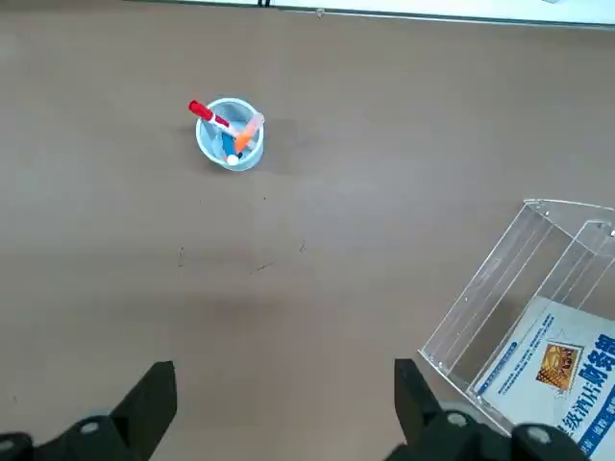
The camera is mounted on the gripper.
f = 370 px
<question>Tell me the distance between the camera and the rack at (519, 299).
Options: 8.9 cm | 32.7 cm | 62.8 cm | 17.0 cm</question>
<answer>62.8 cm</answer>
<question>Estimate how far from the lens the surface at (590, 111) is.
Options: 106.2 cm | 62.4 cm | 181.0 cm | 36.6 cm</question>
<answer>62.4 cm</answer>
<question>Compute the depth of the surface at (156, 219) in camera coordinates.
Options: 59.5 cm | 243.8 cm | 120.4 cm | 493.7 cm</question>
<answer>59.5 cm</answer>
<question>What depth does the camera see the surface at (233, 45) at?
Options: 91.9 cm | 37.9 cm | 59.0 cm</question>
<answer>59.0 cm</answer>
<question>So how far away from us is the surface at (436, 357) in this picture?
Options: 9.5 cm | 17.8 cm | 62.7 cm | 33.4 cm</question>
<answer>62.7 cm</answer>
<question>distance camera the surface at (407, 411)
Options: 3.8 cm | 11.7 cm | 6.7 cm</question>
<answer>11.7 cm</answer>
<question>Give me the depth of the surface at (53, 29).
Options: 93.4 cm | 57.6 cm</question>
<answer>57.6 cm</answer>
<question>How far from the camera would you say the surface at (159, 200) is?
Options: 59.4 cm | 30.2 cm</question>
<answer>59.4 cm</answer>
